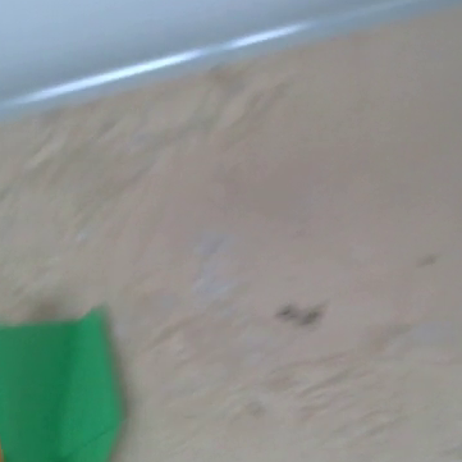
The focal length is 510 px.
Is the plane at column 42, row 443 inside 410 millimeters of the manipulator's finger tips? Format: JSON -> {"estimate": true}
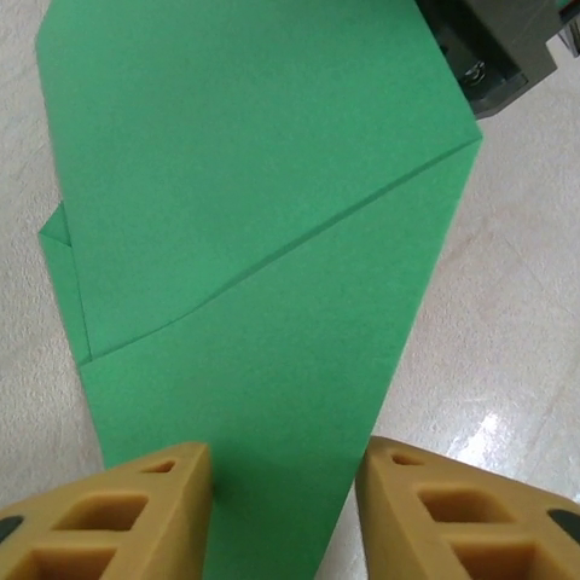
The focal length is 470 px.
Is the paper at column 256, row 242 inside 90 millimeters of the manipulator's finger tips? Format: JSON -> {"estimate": true}
